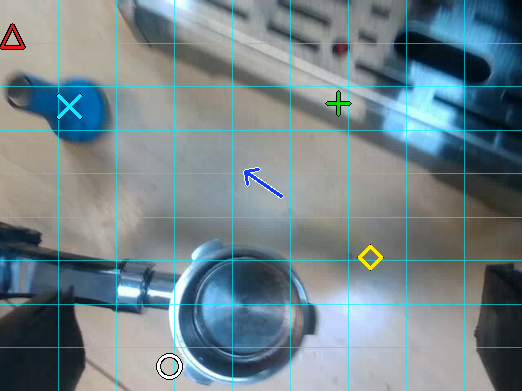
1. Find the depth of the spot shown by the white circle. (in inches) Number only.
14.7
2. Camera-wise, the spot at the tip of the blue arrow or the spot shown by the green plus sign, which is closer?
spot shown by the green plus sign
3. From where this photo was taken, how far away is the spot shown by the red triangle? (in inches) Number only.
16.2
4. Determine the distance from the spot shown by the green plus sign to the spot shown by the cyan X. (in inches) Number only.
7.9
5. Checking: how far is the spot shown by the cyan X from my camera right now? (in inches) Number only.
14.5
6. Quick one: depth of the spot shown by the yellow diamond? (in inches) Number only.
13.3
